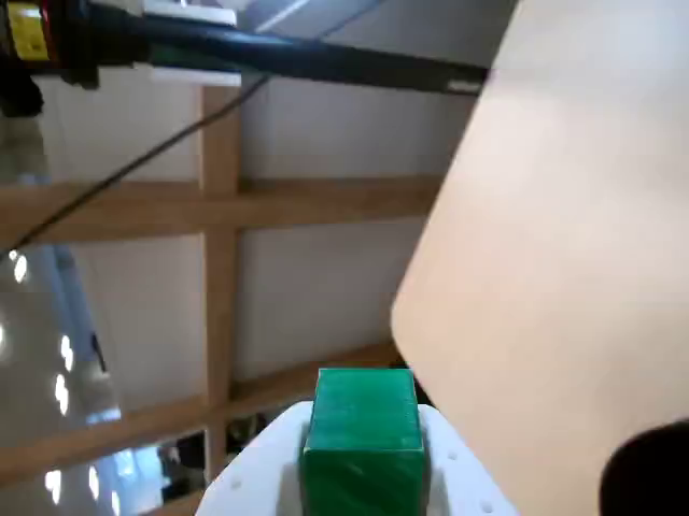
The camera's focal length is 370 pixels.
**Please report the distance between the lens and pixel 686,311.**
about 207 millimeters

